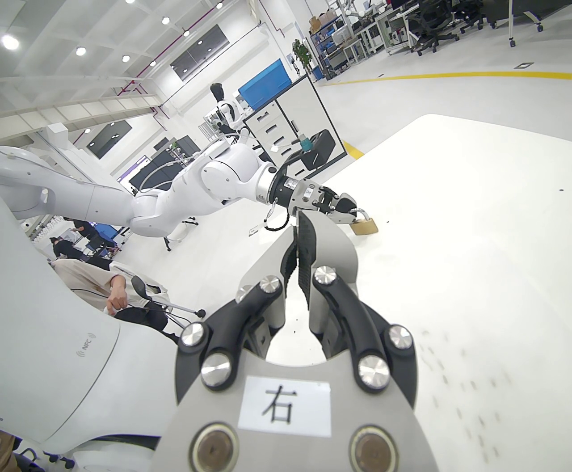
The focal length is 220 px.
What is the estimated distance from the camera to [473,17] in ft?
9.678

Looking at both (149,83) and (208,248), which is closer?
(208,248)

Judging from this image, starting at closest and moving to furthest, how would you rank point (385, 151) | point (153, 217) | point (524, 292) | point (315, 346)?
point (524, 292), point (315, 346), point (153, 217), point (385, 151)

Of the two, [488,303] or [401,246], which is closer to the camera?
[488,303]

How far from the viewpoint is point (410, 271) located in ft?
1.010

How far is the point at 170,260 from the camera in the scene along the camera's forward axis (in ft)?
10.974

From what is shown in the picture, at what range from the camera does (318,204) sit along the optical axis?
381 mm

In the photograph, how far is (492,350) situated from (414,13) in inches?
198.46

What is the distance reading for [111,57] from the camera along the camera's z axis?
12.497ft

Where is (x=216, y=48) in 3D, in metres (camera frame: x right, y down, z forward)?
(-1.916, -4.517, 5.197)

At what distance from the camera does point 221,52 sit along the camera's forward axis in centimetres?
518.0

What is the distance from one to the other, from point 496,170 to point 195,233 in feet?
12.209

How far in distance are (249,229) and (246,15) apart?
583.8cm

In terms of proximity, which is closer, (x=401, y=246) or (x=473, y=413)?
(x=473, y=413)

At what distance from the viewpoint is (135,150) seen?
5396 mm

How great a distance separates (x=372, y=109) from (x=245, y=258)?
8.696ft

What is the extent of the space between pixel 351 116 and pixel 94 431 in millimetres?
3770

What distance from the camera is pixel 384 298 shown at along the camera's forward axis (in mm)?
301

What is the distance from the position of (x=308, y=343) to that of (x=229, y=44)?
274.98 inches

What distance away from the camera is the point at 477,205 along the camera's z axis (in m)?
0.314

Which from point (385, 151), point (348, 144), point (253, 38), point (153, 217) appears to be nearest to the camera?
point (153, 217)

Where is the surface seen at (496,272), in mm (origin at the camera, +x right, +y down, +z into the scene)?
(239, 55, 242)

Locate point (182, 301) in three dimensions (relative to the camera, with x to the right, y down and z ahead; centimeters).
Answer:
(-113.9, 79.3, 219.1)
